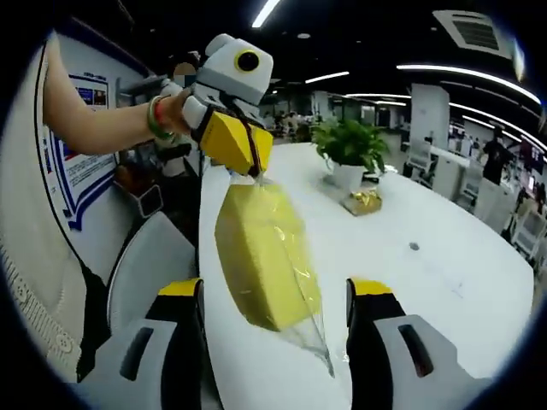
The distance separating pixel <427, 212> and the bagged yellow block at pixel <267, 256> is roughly 83.5 centimeters.
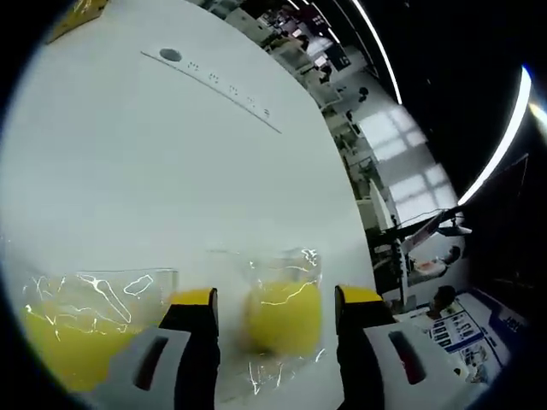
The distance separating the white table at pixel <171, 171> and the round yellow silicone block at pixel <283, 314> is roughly 15.5 centimeters.
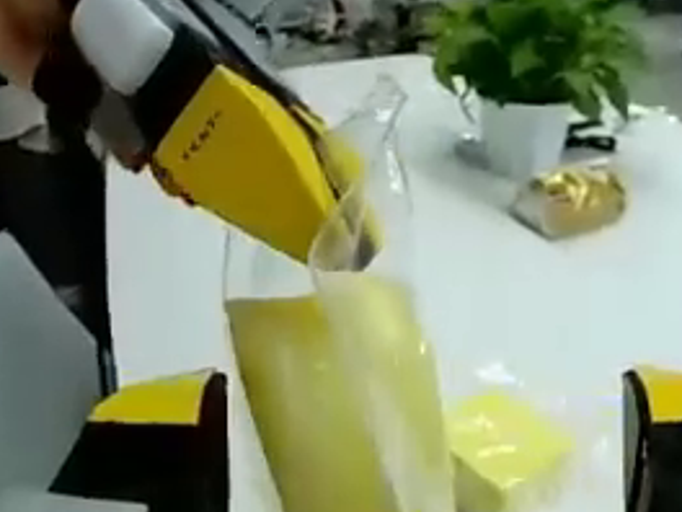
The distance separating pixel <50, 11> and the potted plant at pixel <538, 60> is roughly 67.5 centimeters.
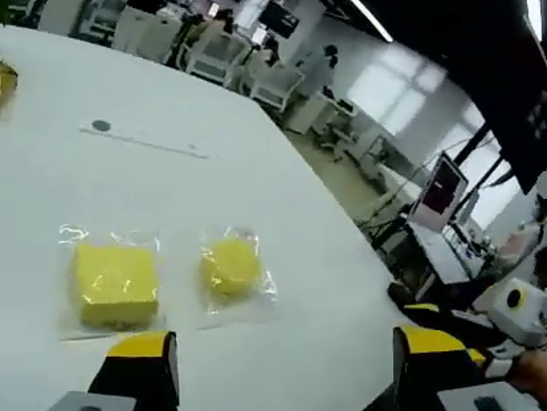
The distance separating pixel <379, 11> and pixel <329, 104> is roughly 225.8 centimeters.
